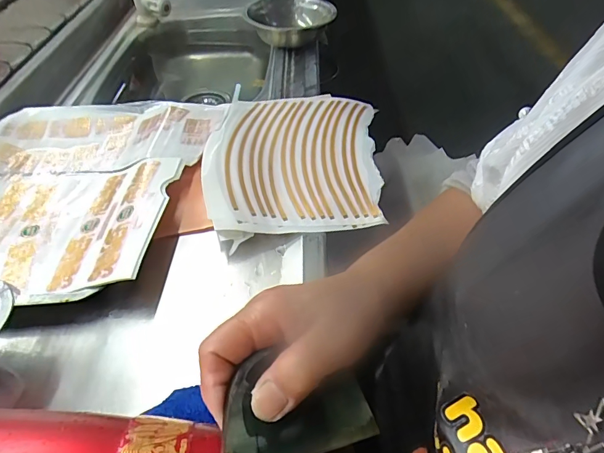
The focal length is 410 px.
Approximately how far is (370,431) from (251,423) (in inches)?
2.84

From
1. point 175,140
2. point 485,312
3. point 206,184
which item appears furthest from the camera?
point 175,140

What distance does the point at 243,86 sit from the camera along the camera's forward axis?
29.30 inches

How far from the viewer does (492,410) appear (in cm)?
18.7

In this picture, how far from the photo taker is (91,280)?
37.6 cm

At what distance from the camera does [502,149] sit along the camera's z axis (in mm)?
289

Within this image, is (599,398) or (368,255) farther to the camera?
(368,255)

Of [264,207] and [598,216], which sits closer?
[598,216]

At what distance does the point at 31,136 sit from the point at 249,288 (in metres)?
0.428

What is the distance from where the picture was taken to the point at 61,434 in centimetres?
19.9

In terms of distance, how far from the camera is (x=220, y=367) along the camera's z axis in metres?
0.204

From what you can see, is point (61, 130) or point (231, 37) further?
point (231, 37)

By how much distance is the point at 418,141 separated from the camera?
111.1 centimetres

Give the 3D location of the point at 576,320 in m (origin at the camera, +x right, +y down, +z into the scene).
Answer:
(0.101, 0.035, 0.151)

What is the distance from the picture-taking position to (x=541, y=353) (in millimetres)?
164

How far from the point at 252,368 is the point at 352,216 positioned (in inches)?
9.88

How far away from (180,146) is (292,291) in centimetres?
35.9

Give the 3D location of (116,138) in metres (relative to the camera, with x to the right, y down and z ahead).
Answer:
(-0.262, -0.124, 0.578)

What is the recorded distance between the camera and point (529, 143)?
0.763 ft

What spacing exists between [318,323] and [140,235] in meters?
0.259

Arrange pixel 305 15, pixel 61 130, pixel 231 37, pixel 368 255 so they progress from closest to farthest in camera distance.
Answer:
1. pixel 368 255
2. pixel 61 130
3. pixel 305 15
4. pixel 231 37

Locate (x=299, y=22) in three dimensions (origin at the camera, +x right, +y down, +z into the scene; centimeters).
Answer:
(-0.4, -39.7, 79.6)

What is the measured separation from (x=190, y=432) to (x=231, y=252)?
0.766 ft
